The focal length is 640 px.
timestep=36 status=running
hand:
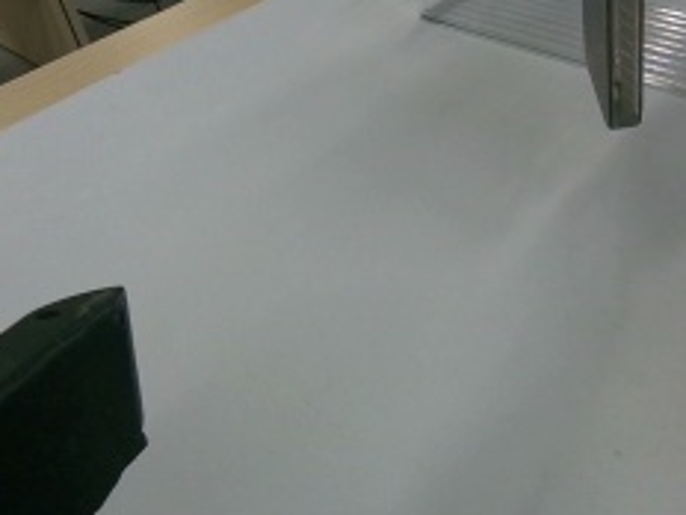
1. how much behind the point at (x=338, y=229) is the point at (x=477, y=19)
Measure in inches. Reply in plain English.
The front-to-back separation from the point at (x=338, y=229) back to the point at (x=477, y=19) is 4.6 in.
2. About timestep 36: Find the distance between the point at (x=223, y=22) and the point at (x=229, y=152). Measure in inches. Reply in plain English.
A straight line from the point at (x=223, y=22) to the point at (x=229, y=152) would be 6.2 in long.
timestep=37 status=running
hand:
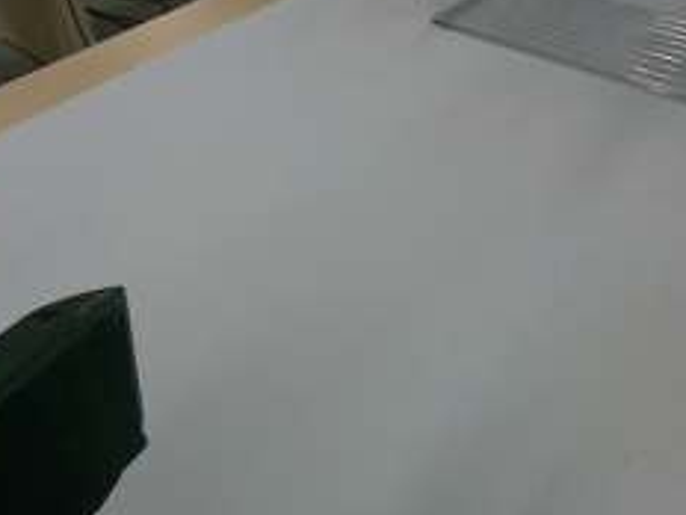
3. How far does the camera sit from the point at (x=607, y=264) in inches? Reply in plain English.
The depth at the point at (x=607, y=264) is 10.3 in.
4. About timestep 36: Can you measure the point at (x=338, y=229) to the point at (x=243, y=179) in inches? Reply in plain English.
The estimated distance from the point at (x=243, y=179) to the point at (x=338, y=229) is 2.5 in.
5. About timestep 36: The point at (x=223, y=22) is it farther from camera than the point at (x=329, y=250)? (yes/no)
Yes.
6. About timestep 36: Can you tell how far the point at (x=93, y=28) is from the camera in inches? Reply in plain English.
The point at (x=93, y=28) appears at a camera distance of 76.9 in.
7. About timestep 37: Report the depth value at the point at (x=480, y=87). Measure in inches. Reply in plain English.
The point at (x=480, y=87) sits 14.5 in from the camera.
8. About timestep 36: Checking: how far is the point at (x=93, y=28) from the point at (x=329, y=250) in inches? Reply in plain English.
The distance of the point at (x=93, y=28) from the point at (x=329, y=250) is about 76.4 in.
